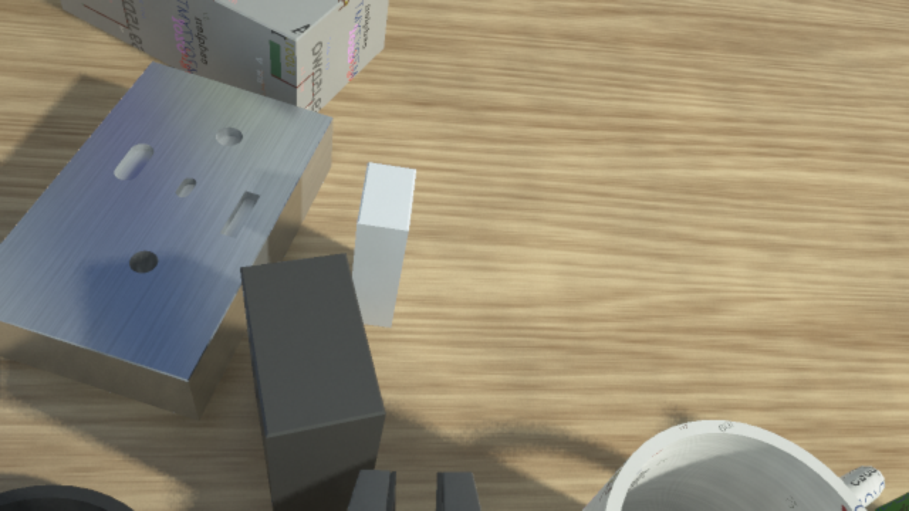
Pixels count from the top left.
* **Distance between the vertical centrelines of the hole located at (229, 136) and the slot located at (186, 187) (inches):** 1.4
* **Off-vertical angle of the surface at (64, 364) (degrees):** 0
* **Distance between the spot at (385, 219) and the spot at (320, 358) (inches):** 2.9
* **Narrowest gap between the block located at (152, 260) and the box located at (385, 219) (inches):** 1.3
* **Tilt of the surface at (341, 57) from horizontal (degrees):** 90
